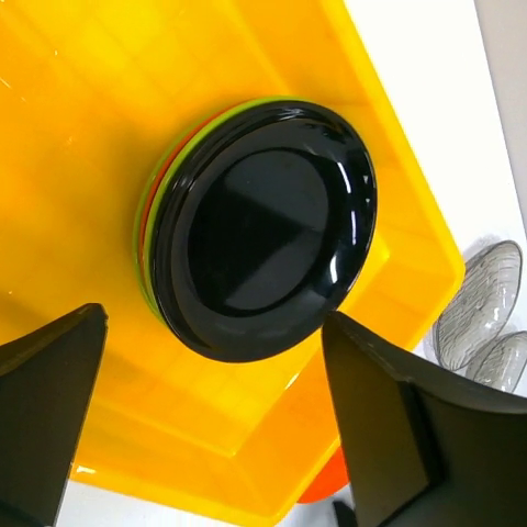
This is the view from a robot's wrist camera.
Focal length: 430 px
**In screen terms, is the black plate @ (x=266, y=220) up or down from the plastic bin @ (x=29, y=114)?**
down

**Looking at the gripper camera image, is the black plate @ (x=266, y=220) wider than 200 mm?**
no

**Going by the photo, to move the plastic bin @ (x=29, y=114) to where the black plate @ (x=266, y=220) is, would you go right or left?**
right

